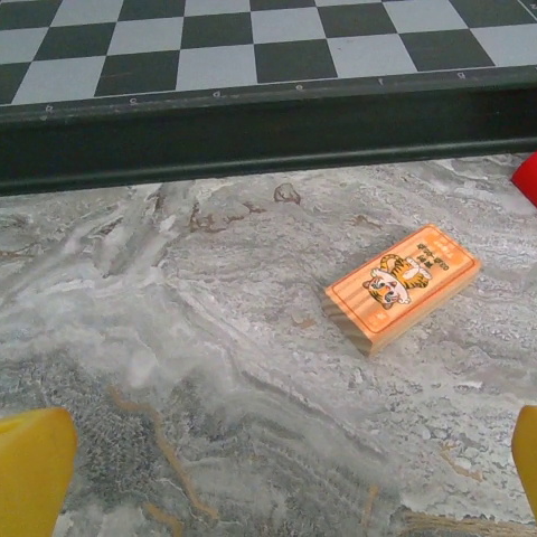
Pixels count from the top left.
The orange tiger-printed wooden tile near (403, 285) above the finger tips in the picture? yes
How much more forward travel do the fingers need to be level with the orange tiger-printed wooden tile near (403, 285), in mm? 85
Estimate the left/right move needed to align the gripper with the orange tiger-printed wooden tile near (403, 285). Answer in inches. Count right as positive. 1.7
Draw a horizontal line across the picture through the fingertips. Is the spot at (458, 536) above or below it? below
